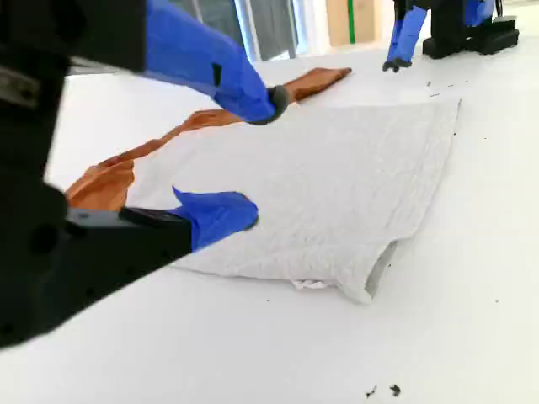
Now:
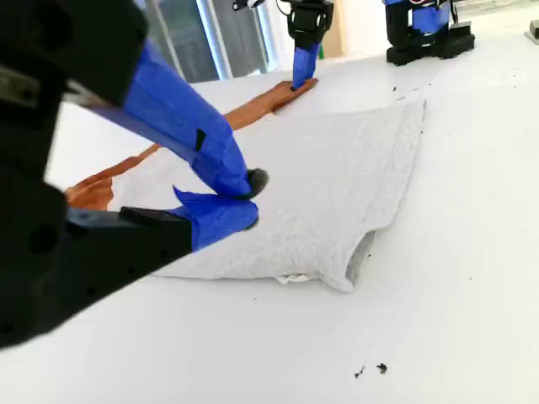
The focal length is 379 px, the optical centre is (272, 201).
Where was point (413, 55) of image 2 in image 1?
[452, 49]
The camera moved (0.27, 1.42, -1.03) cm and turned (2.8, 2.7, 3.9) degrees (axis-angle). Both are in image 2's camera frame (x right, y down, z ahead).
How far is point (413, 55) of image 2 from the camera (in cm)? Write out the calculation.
In image 1: (452, 49)
Lens distortion: small
Without the rotation = (452, 49) rotated by (-2.8, -2.7, -3.9) degrees = (418, 62)
Shift in y = 62 - 55 = 7 px, too small to triangulate
Depth by eye: about 63.6 cm
